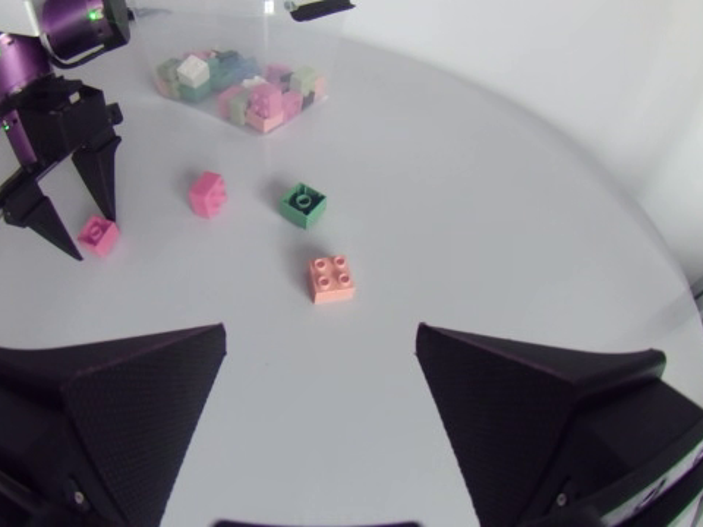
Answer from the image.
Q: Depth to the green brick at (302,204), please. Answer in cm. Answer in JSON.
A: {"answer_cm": 30.2}
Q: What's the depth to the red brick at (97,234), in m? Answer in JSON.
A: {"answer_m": 0.242}
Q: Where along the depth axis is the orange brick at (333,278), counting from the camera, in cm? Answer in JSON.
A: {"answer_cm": 26.0}
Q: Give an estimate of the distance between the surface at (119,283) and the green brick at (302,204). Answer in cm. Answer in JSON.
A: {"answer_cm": 18.5}
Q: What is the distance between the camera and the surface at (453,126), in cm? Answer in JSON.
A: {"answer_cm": 44.1}
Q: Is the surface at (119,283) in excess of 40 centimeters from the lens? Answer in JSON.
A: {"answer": false}
